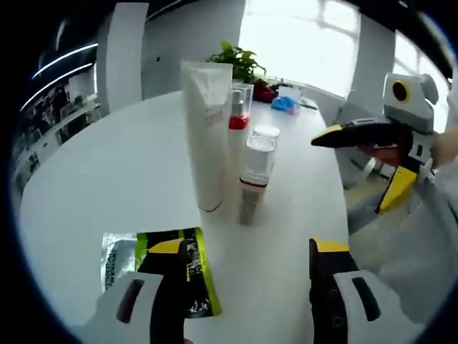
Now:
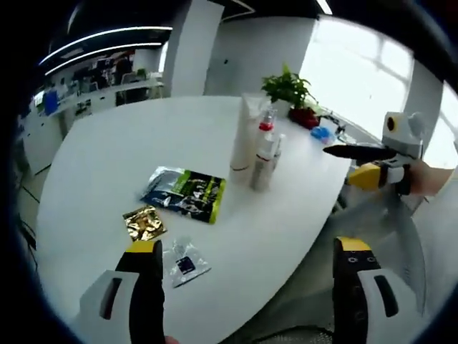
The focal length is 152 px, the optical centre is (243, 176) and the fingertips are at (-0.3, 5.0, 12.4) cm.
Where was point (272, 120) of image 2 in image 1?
[245, 107]
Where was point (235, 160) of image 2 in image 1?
[203, 198]
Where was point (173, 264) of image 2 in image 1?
out of view
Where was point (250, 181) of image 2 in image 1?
[239, 217]
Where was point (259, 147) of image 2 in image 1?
[242, 165]
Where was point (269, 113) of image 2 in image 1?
[239, 95]
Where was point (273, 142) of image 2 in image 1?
[266, 151]
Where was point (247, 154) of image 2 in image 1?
[220, 178]
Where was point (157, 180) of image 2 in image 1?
[110, 265]
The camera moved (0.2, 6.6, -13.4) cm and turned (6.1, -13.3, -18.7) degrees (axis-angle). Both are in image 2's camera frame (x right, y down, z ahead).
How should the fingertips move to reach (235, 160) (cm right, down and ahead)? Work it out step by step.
In image 1: (203, 198)
Lens distortion: small
Without the rotation = (203, 198) rotated by (-6.1, 13.3, 18.7) degrees = (231, 205)
Shift in y = 205 - 160 = 45 px
Pixels from centre = 205 - 176 = 29 px
Depth = (focal length * move down - pixels from centre * move ahead) / shift = (152 * 6.6 - 29 * (-13.4)) / 45 = (1003.2 - (-388.6)) / 45 = 1391.8 / 45 = 30.9 cm
Right of the camera = (x - centre x) * depth / focal length = (235 - 243) * 30.9 / 152 = -1.6 cm
Down from the camera = (y - centre y) * depth / focal length = (160 - 176) * 30.9 / 152 = -3.3 cm
From the fingertips = (right, down, depth) - fingertips = (-1.6, -3.3, 30.9) - (-0.3, 5.0, 12.4) = (-1.3, -8.3, 18.5) cm
If I closed now, would that point be between the fingertips? no
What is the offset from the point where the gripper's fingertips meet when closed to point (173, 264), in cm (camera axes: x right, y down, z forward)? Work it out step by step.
In image 1: out of view, so can't triangulate
Depth ~ 16.7 cm
Right of the camera ~ -9.7 cm
Down from the camera ~ 12.0 cm
From the fingertips = (right, down, depth) - fingertips = (-9.7, 12.0, 16.7) - (-0.3, 5.0, 12.4) = (-9.4, 7.0, 4.3) cm
If I closed now, would that point be between the fingertips? no
